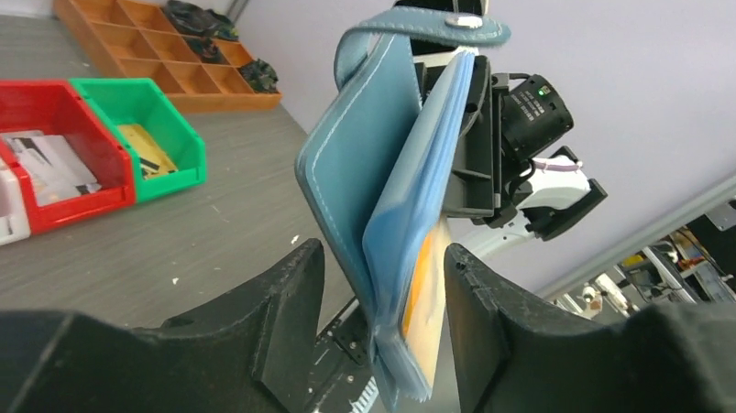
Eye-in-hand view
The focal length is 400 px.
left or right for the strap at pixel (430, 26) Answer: Right
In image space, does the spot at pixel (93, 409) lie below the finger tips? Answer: Yes
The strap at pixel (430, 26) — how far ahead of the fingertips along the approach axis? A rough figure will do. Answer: 0.02m
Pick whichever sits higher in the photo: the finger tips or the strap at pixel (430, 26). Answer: The strap at pixel (430, 26)
